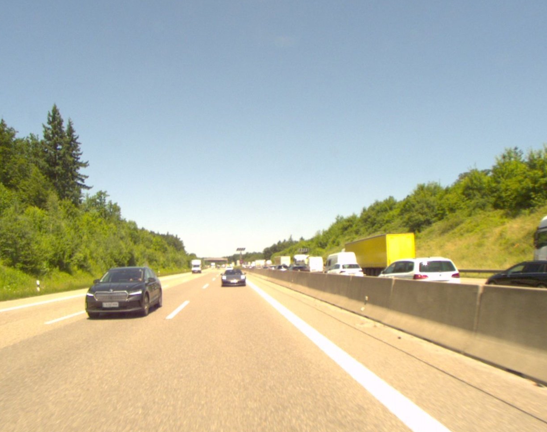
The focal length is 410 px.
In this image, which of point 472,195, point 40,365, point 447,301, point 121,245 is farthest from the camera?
point 472,195

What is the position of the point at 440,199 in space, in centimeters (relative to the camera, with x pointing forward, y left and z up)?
(7564, -2837, 228)

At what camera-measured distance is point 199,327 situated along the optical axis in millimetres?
10601

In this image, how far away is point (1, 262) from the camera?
3074 centimetres

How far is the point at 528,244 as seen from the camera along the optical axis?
130 ft

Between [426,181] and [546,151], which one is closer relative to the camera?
[546,151]

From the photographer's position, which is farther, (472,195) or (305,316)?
(472,195)

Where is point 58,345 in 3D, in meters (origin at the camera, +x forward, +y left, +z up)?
(8.14, 4.77, -2.86)

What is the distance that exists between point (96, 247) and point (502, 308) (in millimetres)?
53990

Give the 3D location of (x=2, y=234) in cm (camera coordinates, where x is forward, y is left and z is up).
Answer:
(3303, 2390, -160)

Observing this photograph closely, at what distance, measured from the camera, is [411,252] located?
126 feet

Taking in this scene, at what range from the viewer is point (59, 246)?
1543 inches

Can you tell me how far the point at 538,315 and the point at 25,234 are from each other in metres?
36.9

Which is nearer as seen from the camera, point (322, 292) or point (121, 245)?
point (322, 292)

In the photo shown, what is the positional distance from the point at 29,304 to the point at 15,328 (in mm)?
8700

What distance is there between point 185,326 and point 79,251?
4108 centimetres

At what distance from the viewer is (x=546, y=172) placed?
50.3 meters

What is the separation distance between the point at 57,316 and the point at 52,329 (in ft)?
11.1

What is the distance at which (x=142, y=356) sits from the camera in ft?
23.5

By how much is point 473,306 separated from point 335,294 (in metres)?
8.60

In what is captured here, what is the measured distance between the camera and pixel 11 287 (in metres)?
26.9

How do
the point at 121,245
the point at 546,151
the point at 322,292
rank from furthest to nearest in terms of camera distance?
the point at 121,245
the point at 546,151
the point at 322,292

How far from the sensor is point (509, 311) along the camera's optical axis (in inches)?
238
